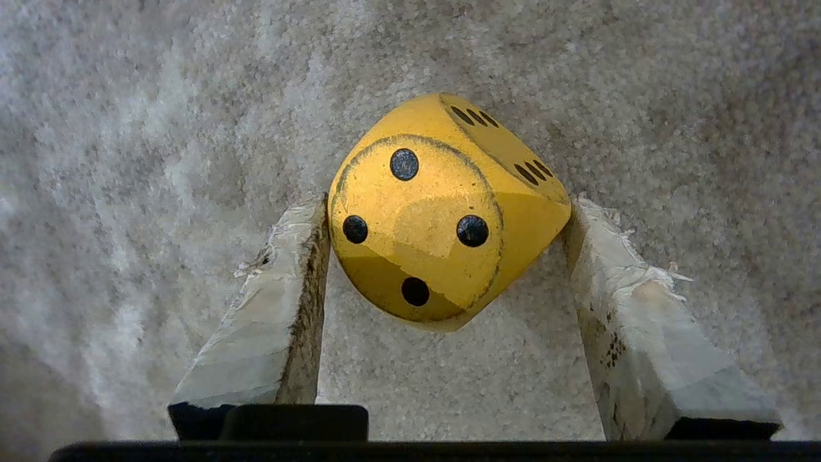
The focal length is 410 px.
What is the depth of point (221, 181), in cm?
18.5
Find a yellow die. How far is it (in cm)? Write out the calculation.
Location: (449, 203)
Edges: (362, 137), (508, 284)
Apparent size = sqrt((508 - 362)^2 + (284 - 137)^2) = 207 px
Real size: about 5.0 cm
Distance from the camera = focal length * real size / apparent size = 410 * 5.0 / 207 = 9.9 cm
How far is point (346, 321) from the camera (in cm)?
17.3
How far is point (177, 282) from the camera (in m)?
0.209
